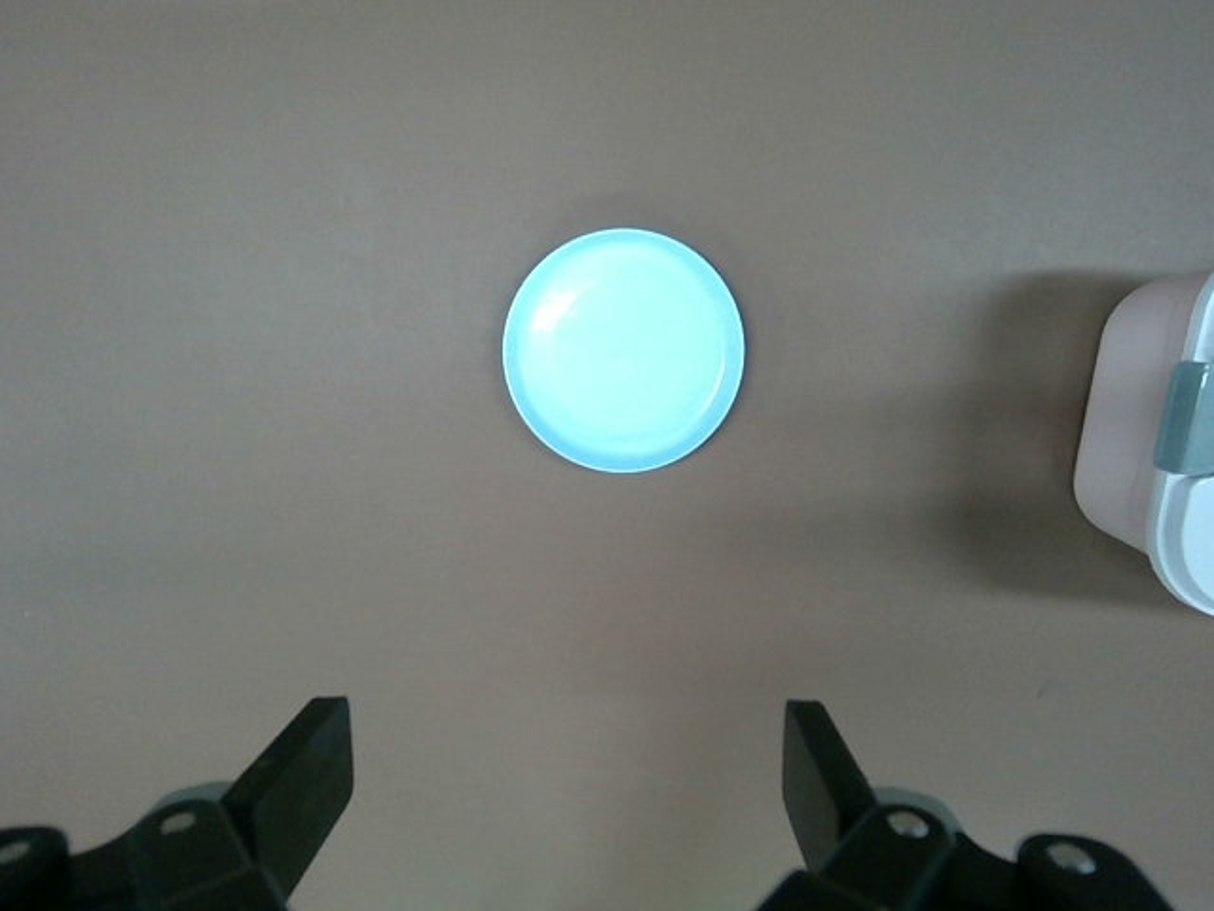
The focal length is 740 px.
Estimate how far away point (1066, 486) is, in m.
0.58
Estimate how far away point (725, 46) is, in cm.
54.0
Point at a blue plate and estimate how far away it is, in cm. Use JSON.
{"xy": [621, 346], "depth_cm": 57.5}
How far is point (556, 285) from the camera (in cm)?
56.5
